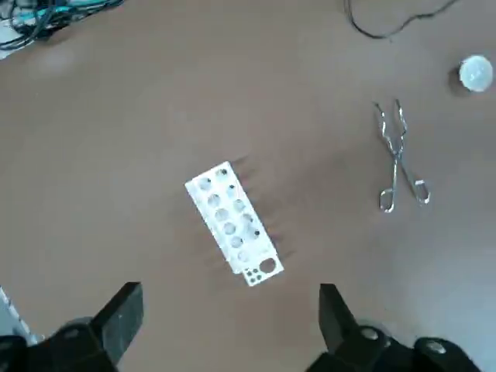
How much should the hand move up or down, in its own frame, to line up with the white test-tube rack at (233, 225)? 0.059 metres down
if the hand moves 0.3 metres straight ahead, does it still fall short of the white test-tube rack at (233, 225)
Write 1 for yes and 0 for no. 1
